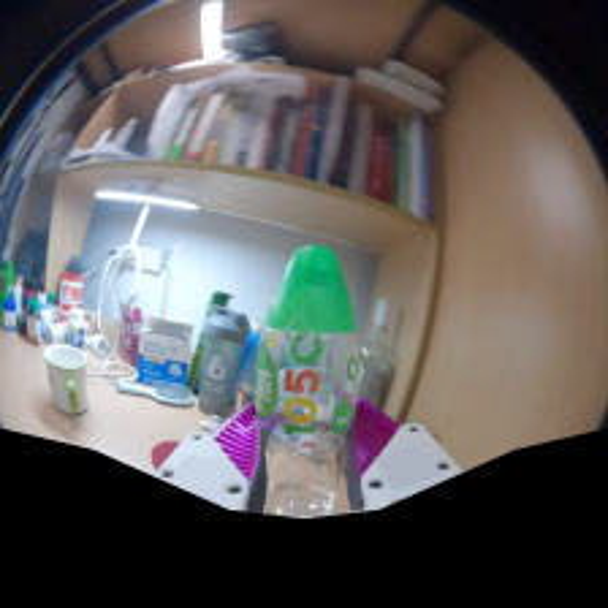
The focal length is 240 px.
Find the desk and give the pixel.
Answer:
[109,422]

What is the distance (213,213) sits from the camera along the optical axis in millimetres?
689

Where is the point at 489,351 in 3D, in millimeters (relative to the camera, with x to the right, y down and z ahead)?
(251, 66, 242)

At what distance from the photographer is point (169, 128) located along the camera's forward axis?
1.162 ft

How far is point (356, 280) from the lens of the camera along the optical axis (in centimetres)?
76.3

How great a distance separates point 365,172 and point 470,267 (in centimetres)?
25.3

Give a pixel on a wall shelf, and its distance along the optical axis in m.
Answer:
(272, 199), 0.432 m

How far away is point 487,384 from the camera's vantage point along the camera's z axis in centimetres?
22.9

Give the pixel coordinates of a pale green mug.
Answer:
(69, 384)

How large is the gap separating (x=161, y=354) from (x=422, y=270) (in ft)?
1.860

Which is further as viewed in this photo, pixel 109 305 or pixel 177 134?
pixel 109 305

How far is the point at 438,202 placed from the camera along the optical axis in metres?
0.391

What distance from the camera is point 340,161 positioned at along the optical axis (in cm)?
37.2

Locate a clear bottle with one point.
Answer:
(308, 381)

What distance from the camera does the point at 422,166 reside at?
39.0 cm

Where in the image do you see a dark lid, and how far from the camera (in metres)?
[223, 324], 0.415 metres

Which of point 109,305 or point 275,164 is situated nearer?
point 275,164

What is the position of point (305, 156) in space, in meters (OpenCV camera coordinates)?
(0.002, -0.267, 0.373)

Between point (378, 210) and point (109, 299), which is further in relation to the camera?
point (109, 299)

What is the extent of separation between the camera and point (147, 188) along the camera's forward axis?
380 mm

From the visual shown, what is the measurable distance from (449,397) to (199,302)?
69.6cm

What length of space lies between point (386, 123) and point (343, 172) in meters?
0.285
